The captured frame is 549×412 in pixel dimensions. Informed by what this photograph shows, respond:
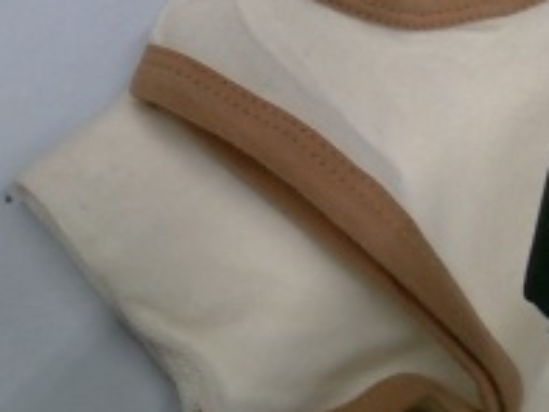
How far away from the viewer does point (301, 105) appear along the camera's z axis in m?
0.145

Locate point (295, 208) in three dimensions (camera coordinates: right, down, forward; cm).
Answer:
(0.4, 0.1, 13.6)

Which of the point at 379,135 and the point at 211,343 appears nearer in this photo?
the point at 211,343

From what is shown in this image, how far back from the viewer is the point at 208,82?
13.5 cm

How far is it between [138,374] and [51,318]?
2.2 centimetres

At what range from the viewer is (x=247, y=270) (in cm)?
13.1

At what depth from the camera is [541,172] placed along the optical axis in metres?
0.147

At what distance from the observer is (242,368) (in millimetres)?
124

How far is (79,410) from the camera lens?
0.387 ft

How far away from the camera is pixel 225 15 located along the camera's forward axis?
151 millimetres

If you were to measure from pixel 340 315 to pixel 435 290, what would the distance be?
0.065 ft

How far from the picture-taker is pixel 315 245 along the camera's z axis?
13.5 cm

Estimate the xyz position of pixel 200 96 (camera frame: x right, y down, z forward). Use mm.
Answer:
(-17, -25, 134)

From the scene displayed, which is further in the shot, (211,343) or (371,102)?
(371,102)

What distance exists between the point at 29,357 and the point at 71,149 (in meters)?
0.046

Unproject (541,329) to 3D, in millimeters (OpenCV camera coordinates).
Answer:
(56, 26, 135)

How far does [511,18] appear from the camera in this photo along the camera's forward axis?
0.161 m

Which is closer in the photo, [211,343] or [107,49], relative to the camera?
[211,343]

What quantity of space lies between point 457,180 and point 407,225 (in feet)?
0.077

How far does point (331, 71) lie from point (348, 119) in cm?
1.3

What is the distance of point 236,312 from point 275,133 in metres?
0.039
